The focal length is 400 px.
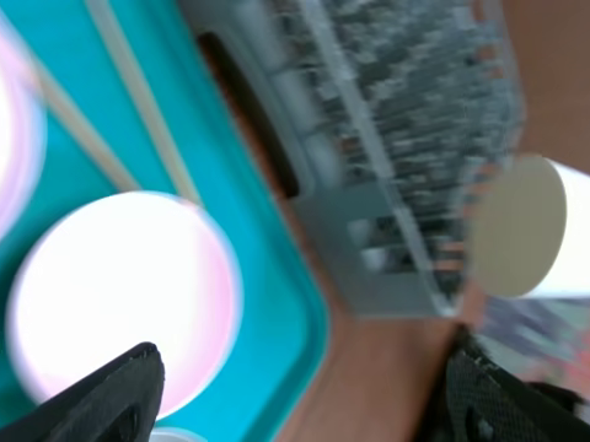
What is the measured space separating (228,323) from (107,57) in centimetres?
18.8

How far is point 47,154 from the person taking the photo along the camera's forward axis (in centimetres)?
22.9

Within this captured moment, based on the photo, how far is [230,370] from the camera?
0.304 m

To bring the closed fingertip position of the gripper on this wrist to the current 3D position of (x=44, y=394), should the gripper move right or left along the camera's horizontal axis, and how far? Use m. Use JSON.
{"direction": "left", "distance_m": 0.111}

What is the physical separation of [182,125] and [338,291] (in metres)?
0.225

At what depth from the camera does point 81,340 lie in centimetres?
22.4

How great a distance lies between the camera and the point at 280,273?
35.4cm

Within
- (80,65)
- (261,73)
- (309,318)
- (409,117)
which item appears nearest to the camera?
(80,65)

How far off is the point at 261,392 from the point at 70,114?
24.2 centimetres

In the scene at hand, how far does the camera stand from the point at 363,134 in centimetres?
29.5

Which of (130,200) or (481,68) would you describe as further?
(481,68)

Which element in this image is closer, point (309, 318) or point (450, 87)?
point (309, 318)

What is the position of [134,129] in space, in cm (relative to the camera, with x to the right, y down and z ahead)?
(-10.7, -6.1, 26.9)

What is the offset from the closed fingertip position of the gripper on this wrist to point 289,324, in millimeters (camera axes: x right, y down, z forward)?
(-7, 58, 260)

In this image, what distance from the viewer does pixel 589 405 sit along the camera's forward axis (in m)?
0.424

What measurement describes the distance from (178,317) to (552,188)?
0.226m

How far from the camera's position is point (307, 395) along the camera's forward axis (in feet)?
1.201

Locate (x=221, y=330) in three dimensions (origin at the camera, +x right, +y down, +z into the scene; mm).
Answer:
(-46, 69, 252)

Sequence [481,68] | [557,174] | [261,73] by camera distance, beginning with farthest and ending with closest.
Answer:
1. [481,68]
2. [261,73]
3. [557,174]

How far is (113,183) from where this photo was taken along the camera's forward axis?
0.253 metres

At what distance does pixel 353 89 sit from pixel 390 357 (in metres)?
0.329

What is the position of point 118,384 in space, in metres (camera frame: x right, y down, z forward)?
(-0.033, 0.031, 0.076)

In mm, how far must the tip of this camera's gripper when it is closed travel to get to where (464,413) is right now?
38

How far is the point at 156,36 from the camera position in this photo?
0.941ft

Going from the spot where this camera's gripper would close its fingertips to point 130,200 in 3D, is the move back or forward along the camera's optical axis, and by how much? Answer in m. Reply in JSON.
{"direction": "forward", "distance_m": 0.118}

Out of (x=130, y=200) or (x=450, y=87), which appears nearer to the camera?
(x=130, y=200)

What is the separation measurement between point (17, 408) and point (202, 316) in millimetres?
104
